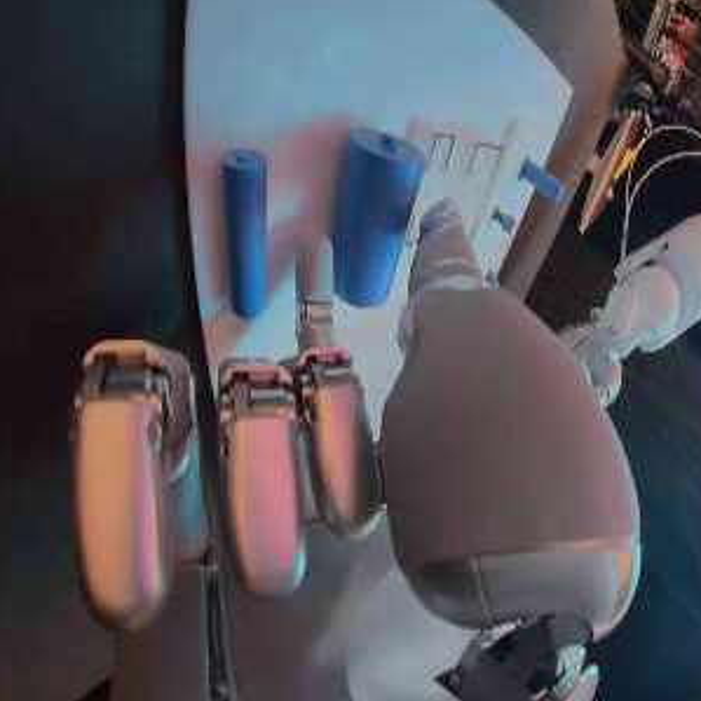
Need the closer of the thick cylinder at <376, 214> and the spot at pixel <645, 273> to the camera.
the thick cylinder at <376, 214>
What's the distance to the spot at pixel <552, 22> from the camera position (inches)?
6.3 in
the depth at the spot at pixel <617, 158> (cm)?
114.7 cm
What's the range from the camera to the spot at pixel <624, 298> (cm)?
31.1 cm
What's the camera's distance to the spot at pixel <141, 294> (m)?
0.103 m
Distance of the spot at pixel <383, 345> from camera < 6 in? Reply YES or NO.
NO
